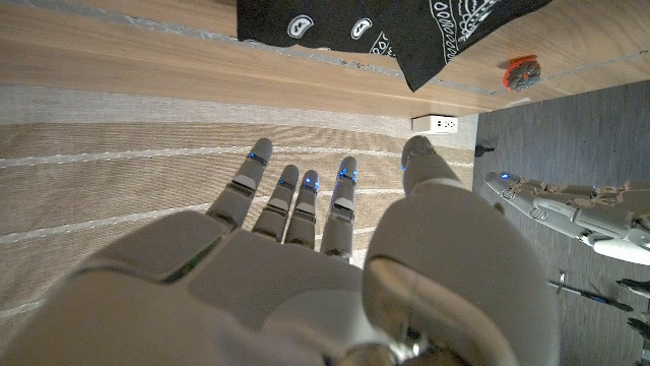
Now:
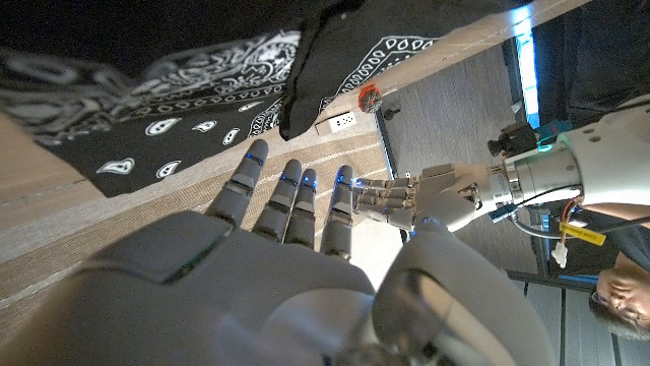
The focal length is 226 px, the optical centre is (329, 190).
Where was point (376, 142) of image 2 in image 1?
[469, 162]
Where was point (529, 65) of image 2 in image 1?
out of view
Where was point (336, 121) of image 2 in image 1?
[437, 121]
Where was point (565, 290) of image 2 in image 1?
out of view
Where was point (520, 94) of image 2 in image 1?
out of view
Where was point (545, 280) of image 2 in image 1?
out of view
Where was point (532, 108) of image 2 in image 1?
out of view
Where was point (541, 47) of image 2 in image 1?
out of view
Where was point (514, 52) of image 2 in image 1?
out of view
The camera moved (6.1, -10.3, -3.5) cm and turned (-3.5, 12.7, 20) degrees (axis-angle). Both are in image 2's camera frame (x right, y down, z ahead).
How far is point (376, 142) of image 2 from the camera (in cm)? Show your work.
In image 1: (469, 162)
Lens distortion: small
Corrected for the turn = (469, 162) rotated by (3.5, -12.7, -20) degrees = (391, 117)
Shift in y = 117 − 142 = -25 px
Pixels from centre = 117 − 190 = -73 px
Depth = (focal length × move down − pixels from centre × move ahead) / shift = (226 × (-10.3) − (-73) × (-3.5)) / (-25) = (-2327.8 − 255.5) / (-25) = -2583.3 / (-25) = 103.3 cm
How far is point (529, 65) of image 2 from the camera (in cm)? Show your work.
In image 1: out of view, so can't triangulate
Depth ≈ 134.7 cm
